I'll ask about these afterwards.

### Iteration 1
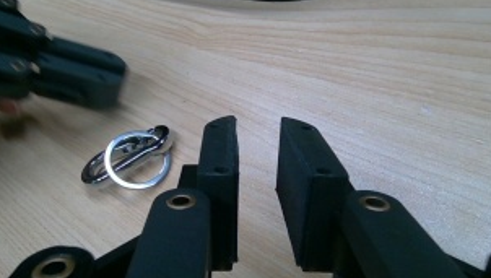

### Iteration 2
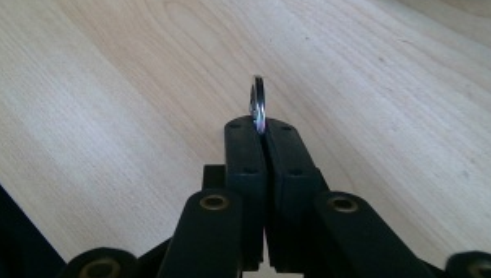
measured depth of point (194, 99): 8 inches
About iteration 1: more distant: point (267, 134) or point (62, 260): point (267, 134)
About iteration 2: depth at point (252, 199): 3 inches
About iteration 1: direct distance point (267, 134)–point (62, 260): 4 inches
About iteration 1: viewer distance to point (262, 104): 7 inches
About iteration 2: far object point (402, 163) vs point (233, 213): point (402, 163)
